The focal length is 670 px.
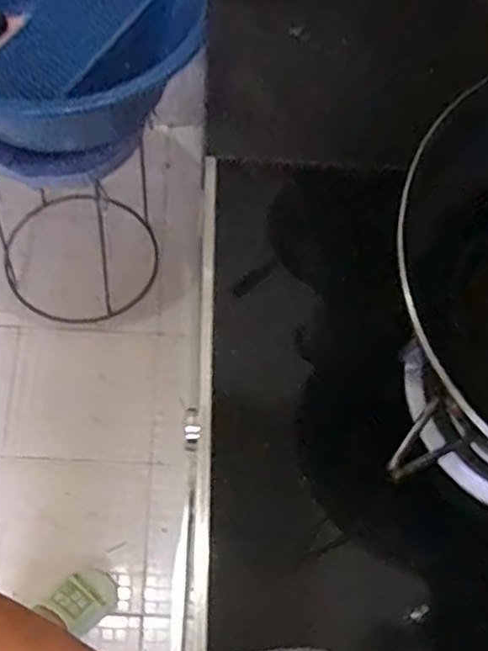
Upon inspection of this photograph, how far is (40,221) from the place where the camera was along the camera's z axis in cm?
158.8

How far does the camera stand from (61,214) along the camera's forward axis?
1586 mm

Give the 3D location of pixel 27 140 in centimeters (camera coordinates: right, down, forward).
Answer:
(-35.2, -29.1, 112.1)

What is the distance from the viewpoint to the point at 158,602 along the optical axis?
1242 mm

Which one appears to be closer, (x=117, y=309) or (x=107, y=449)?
(x=107, y=449)

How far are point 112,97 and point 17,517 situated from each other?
2.625 ft

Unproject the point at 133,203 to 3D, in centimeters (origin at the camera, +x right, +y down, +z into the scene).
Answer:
(-24.0, -25.3, 148.2)

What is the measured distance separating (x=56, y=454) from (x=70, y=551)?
20.7 centimetres

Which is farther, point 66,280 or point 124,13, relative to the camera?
point 66,280

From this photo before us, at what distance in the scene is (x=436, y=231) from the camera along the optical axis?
0.62 m

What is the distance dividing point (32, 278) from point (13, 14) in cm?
53.5

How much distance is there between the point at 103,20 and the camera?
116.6cm

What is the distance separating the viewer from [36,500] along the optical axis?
130.6 centimetres

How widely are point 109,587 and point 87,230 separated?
2.665ft

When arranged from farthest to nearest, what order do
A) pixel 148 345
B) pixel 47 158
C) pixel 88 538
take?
1. pixel 148 345
2. pixel 88 538
3. pixel 47 158

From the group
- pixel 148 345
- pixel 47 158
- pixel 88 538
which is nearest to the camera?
pixel 47 158

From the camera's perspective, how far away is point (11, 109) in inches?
43.48

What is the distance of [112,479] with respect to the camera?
4.364 ft

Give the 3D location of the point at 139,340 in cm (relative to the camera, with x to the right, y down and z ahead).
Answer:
(-23.2, 3.7, 147.8)

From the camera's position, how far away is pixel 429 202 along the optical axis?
0.61 m

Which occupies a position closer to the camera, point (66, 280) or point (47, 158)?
point (47, 158)

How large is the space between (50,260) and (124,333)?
0.826ft

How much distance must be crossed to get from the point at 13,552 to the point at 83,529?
0.482 ft
